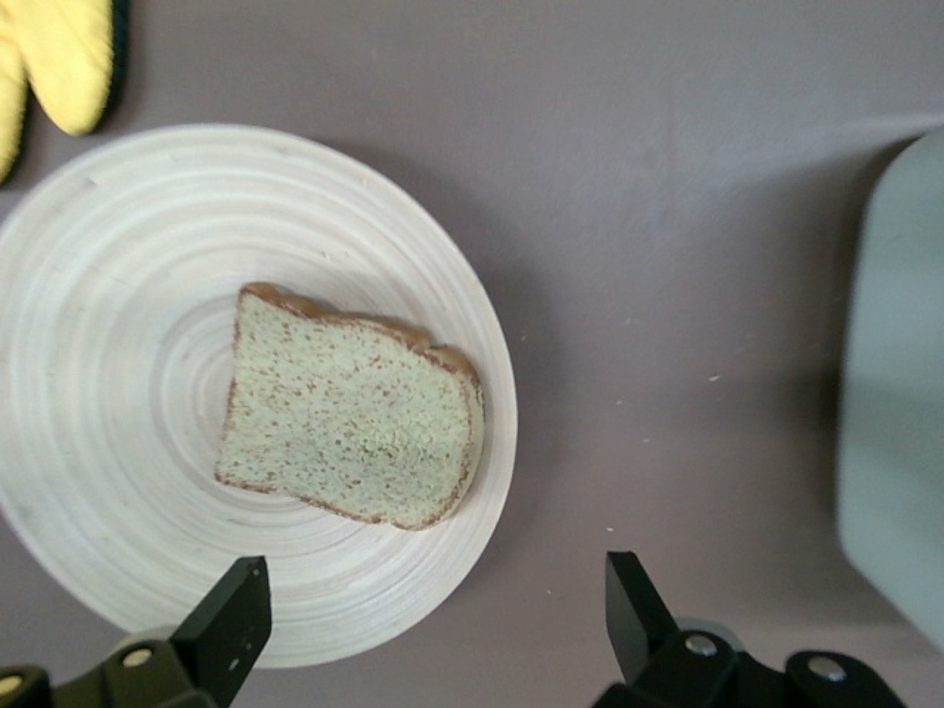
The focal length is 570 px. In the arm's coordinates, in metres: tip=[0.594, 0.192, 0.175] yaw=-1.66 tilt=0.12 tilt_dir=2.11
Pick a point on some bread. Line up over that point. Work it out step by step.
Bread: at (351, 421)
Going straight down, the gripper lands at: (474, 430)
Error right in the picture ≈ -0.068 m
Error up in the picture ≈ -0.002 m
Picture right, in the arm's axes = (cos(yaw), sin(yaw)) = (cos(-1.66), sin(-1.66)) = (-0.089, -0.996)
Picture up, in the arm's axes = (-sin(yaw), cos(yaw)) = (0.996, -0.089)
Move = error right · picture right + error up · picture up = -0.068 · (-0.089, -0.996) + (-0.002) · (0.996, -0.089) = (0.004, 0.068) m
Goal = tip + move = (0.594, 0.192) + (0.004, 0.068) = (0.598, 0.260) m
Length of the move = √(0.004² + 0.068²) = 0.068 m
Already lined up (within 0.02 m)? 0.068 ≥ 0.02, so no
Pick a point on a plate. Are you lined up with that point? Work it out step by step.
Plate: at (118, 295)
Going straight down, the gripper lands at: (474, 430)
Error right in the picture ≈ -0.199 m
Error up in the picture ≈ 0.067 m
Picture right, in the arm's axes = (cos(yaw), sin(yaw)) = (cos(-1.66), sin(-1.66)) = (-0.089, -0.996)
Picture up, in the arm's axes = (-sin(yaw), cos(yaw)) = (0.996, -0.089)
Move = error right · picture right + error up · picture up = -0.199 · (-0.089, -0.996) + 0.067 · (0.996, -0.089) = (0.084, 0.192) m
Goal = tip + move = (0.594, 0.192) + (0.084, 0.192) = (0.678, 0.384) m
Length of the move = √(0.084² + 0.192²) = 0.210 m
Lined up (within 0.02 m)? 0.210 ≥ 0.02, so no
